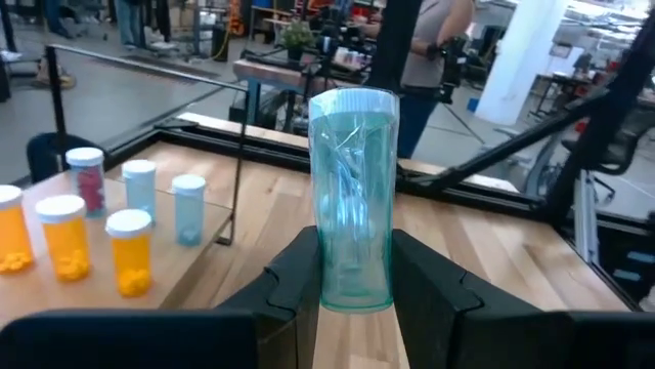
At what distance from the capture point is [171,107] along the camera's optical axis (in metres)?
3.21

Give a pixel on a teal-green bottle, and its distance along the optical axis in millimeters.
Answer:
(355, 200), 96 millimeters

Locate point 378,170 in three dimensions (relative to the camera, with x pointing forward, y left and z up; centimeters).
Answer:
(9.8, -1.4, 0.5)

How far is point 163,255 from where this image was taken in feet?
0.93

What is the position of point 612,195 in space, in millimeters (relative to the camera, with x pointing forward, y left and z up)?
(3194, -2757, -79)

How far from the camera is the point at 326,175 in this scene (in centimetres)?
9.9

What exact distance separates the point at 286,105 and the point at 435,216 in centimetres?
233.1

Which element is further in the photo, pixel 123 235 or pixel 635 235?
pixel 635 235

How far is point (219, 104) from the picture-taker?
3.51 metres

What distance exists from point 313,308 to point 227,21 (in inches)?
200.37

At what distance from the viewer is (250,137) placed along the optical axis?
2.129ft

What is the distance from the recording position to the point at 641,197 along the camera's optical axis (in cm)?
327.1

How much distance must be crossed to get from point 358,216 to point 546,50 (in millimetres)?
4785

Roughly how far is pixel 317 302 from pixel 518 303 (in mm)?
45

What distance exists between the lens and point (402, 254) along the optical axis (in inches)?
3.42

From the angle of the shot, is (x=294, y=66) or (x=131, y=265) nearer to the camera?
(x=131, y=265)

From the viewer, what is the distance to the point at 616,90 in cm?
48.8

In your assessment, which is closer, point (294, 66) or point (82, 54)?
point (294, 66)
